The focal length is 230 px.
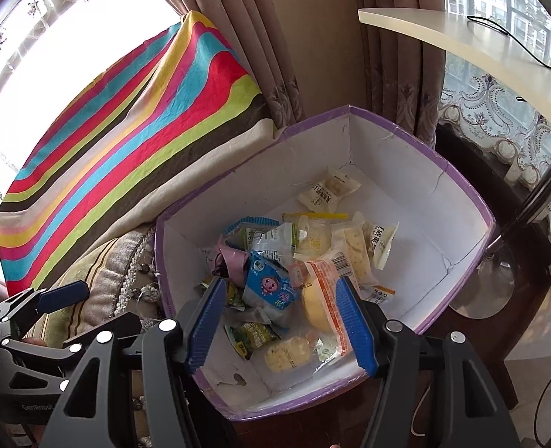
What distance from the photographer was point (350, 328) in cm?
8.8

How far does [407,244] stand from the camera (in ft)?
0.879

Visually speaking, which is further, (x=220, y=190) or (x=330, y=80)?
(x=330, y=80)

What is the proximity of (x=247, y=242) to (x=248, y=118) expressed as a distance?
0.158 m

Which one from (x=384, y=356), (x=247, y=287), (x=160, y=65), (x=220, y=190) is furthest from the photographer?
(x=160, y=65)

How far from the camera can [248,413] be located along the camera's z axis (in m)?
0.126

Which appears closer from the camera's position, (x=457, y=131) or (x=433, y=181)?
(x=433, y=181)

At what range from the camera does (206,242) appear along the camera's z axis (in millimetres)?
335

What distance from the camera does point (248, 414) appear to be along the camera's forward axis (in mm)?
124

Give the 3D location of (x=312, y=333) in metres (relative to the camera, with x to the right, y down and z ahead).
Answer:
(0.042, 0.125, 0.235)

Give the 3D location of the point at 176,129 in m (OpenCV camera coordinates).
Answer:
(-0.154, -0.147, 0.309)

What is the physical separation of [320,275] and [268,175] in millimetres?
166

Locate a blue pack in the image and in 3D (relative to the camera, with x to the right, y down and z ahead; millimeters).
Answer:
[270,285], at (-6, 65, 235)

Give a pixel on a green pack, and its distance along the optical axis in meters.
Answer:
[253,333], 0.254 meters

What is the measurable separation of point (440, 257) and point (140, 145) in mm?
495

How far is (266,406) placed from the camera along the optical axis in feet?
0.468

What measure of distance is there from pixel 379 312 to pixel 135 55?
2.707 ft

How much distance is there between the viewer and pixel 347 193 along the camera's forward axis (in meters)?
0.315

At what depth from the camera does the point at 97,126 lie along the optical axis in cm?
47.2
